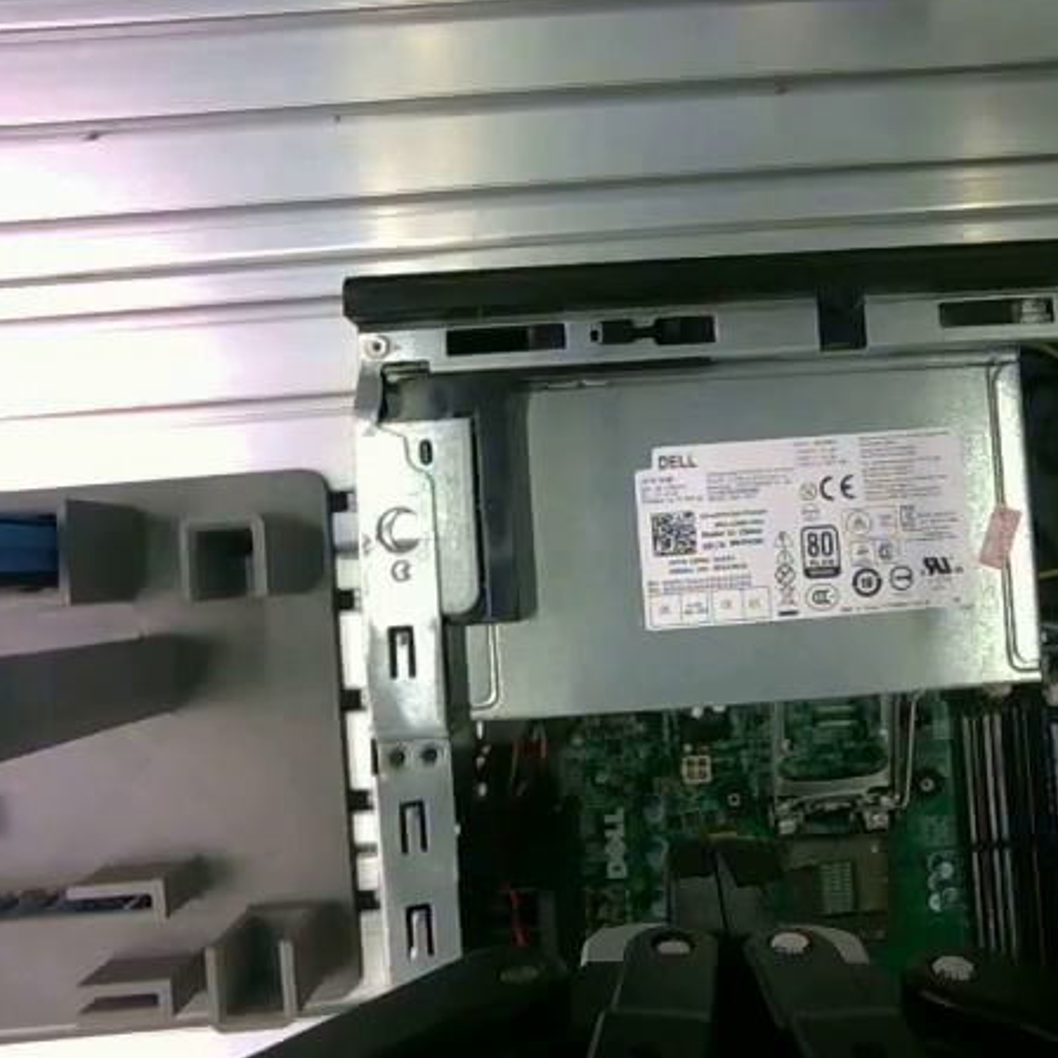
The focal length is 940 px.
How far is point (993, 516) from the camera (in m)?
0.22
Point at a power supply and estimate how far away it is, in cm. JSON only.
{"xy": [759, 534], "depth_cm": 22.0}
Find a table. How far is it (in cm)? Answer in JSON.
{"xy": [615, 86], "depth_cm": 38.6}
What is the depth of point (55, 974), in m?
0.36
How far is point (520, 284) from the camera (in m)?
0.21
